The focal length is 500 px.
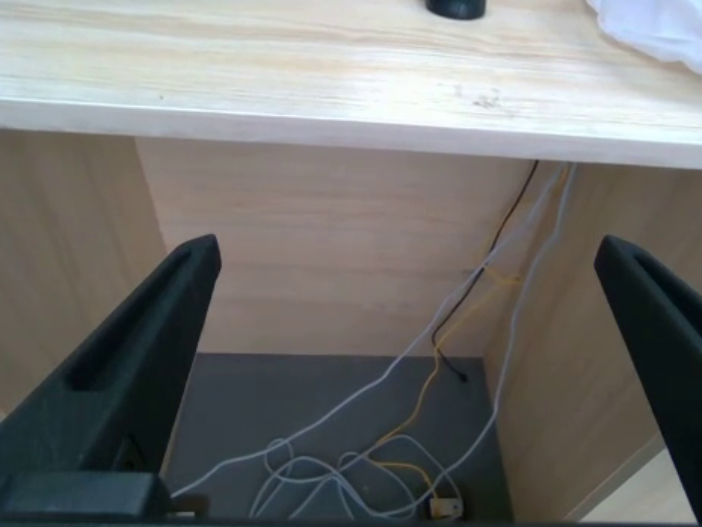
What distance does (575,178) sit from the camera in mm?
801

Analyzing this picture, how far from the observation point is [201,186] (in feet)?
2.861

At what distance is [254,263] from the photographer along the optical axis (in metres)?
1.009

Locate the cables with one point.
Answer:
[391, 443]

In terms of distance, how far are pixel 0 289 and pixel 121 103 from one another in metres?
0.319

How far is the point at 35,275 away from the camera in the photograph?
0.563 meters

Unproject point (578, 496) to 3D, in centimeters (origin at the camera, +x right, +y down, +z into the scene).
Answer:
(36.2, 37.0, 77.8)

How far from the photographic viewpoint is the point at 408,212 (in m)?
0.912

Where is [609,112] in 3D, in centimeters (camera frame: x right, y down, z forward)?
(17.4, -10.2, 33.3)

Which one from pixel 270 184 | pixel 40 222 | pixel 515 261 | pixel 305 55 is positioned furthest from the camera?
pixel 515 261

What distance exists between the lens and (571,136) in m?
0.316

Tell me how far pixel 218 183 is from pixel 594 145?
0.670 m

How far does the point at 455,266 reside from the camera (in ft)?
3.326

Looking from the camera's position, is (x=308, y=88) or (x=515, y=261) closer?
(x=308, y=88)

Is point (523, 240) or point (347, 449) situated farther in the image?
point (347, 449)

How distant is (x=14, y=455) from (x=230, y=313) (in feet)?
3.530

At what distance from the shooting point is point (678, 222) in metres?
0.577

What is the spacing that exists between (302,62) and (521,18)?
0.201 m
